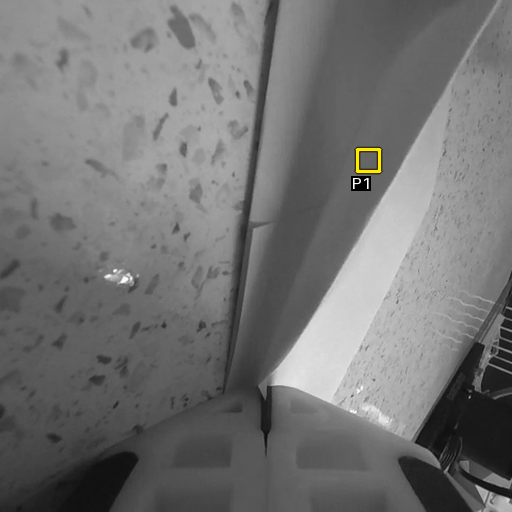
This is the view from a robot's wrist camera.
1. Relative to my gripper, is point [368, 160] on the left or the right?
Right
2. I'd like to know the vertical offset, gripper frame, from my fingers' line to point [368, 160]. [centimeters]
Up: 5.0 cm
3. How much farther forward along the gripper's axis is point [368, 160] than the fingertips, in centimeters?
Roughly 2.5 cm
